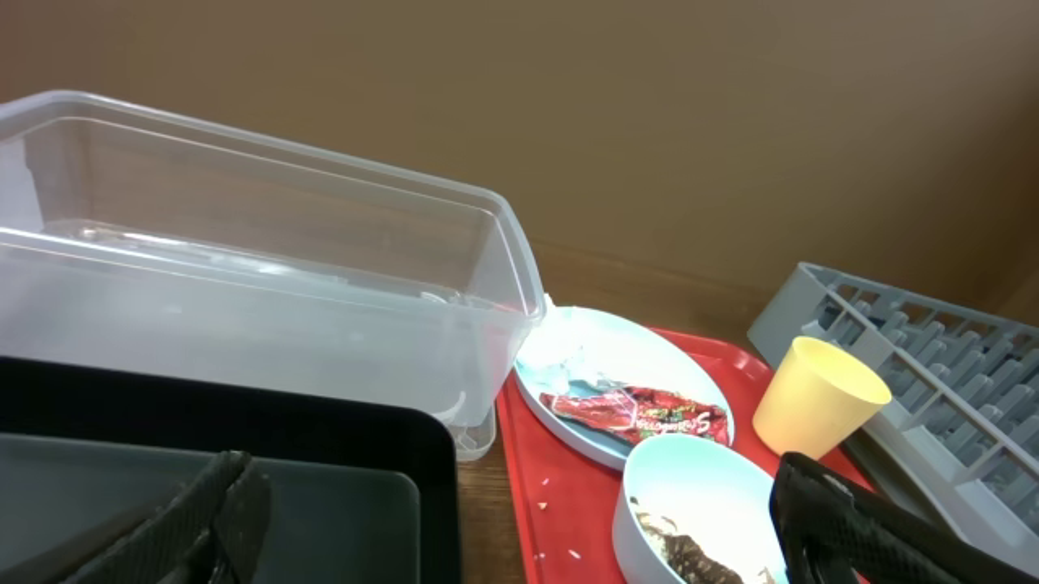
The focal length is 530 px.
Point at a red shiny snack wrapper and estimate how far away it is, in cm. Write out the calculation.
Position in the image: (637, 412)
Edge pixels: (557, 416), (726, 416)
Apparent span = 726 − 557 = 169 px
Physical span ≈ 12.1 cm
Depth = focal length × physical span / apparent span = 530 × 12.1 / 169 = 37.9 cm
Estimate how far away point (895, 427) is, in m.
0.424
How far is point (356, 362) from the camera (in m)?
0.279
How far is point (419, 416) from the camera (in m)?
0.279
